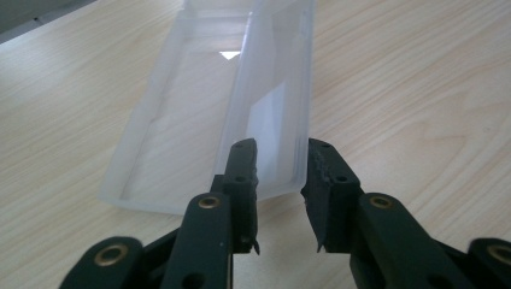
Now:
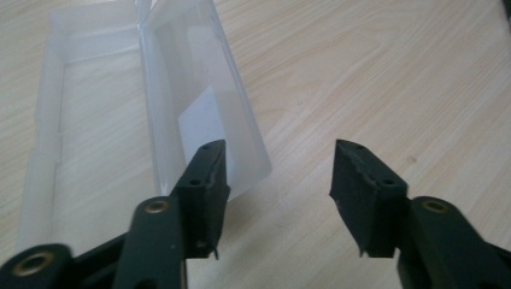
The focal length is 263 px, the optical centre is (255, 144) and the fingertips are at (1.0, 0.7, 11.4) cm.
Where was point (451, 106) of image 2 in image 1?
out of view
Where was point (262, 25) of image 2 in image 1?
[418, 35]
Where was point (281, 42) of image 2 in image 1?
[446, 55]
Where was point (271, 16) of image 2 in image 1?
[428, 23]
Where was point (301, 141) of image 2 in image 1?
[498, 178]
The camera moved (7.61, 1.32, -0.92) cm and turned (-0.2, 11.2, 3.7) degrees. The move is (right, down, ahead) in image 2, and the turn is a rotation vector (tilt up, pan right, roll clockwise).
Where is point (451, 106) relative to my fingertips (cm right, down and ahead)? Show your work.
In image 1: out of view, so can't triangulate
Depth by eye ≈ 19.6 cm
Right of the camera ≈ 14.8 cm
Down from the camera ≈ -2.9 cm
From the fingertips = (right, down, depth) - fingertips = (14.8, -2.9, 19.6) - (1.0, 0.7, 11.4) = (13.8, -3.6, 8.2) cm
Between the fingers? no
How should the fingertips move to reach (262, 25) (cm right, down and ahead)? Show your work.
In image 1: (418, 35)
Lens distortion: small
Corrected for the turn = (418, 35) rotated by (0.2, -11.2, -3.7) degrees = (348, 36)
Shift in x = 348 - 262 = 86 px
Pixels from centre = 348 - 255 = 93 px
Depth = (focal length * move right - pixels from centre * move ahead) / shift = (263 * 7.61 - 93 * (-0.92)) / 86 = (2001.43 - (-85.56)) / 86 = 2086.99 / 86 = 24.3 cm
Right of the camera = (x - centre x) * depth / focal length = (262 - 255) * 24.3 / 263 = 0.6 cm
Down from the camera = (y - centre y) * depth / focal length = (25 - 144) * 24.3 / 263 = -11.0 cm
From the fingertips = (right, down, depth) - fingertips = (0.6, -11.0, 24.3) - (1.0, 0.7, 11.4) = (-0.4, -11.7, 12.9) cm
Between the fingers? no
